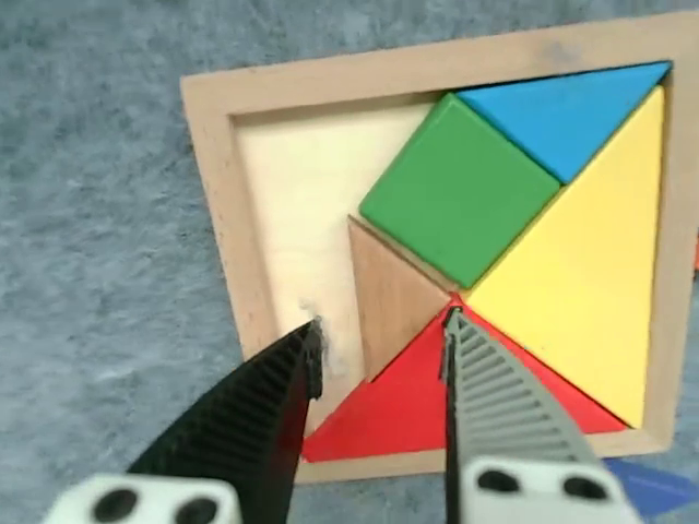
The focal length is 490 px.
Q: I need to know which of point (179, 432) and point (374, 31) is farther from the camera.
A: point (374, 31)
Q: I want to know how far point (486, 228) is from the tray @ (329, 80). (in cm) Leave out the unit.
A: 5.2
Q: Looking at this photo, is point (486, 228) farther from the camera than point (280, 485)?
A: yes
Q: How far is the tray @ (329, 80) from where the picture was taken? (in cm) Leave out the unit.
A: 11.1
